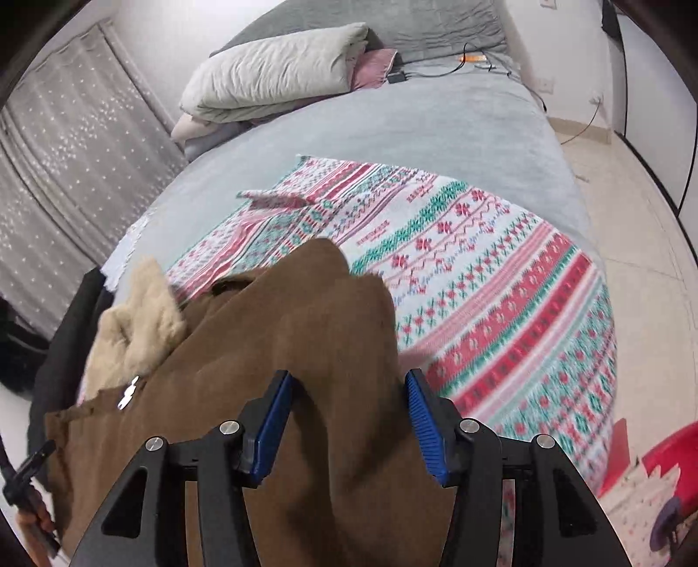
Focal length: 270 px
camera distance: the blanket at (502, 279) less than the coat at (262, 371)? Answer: No.
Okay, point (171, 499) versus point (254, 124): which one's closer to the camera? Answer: point (171, 499)
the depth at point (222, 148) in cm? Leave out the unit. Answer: 104.3
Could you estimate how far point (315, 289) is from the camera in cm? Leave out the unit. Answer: 18.2
